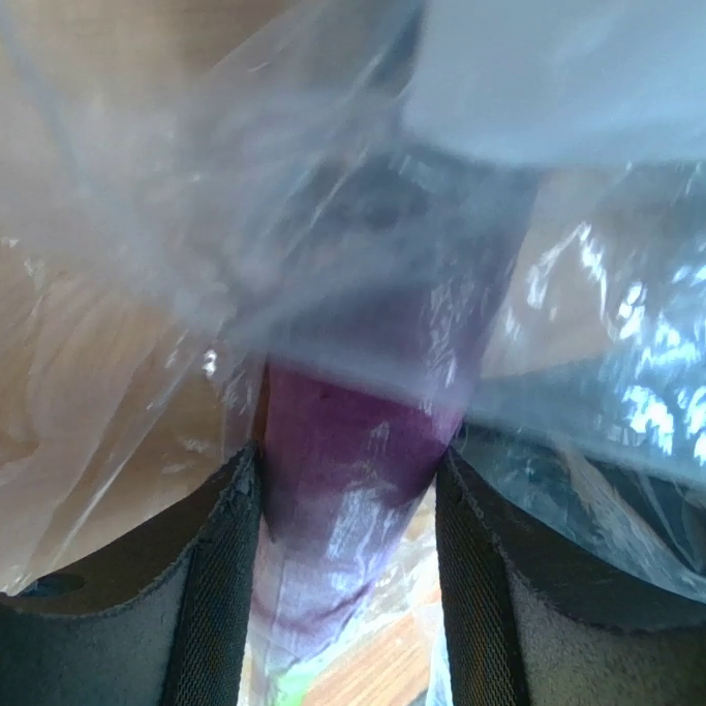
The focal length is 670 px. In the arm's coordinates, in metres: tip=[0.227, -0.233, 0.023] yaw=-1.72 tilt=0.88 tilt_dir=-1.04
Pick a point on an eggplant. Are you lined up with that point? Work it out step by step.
Eggplant: pixel (365, 426)
Spot straight below the gripper: (348, 464)
Offset right in the image ≈ -0.007 m (as if seen from straight overhead; perspective puts the point's pixel right of the landing spot)
Offset up in the image ≈ 0.016 m
Image right, in the arm's axes = (cos(yaw), sin(yaw)) = (cos(-1.72), sin(-1.72)) = (-0.149, -0.989)
Image up, in the arm's axes = (-sin(yaw), cos(yaw)) = (0.989, -0.149)
Move = offset right × image right + offset up × image up = -0.007 × (-0.149, -0.989) + 0.016 × (0.989, -0.149) = (0.017, 0.005) m
Target = tip + move = (0.227, -0.233) + (0.017, 0.005) = (0.244, -0.228) m
Distance to move = √(0.017² + 0.005²) = 0.018 m
Lined up (within 0.02 m)? 0.018 < 0.02, so yes
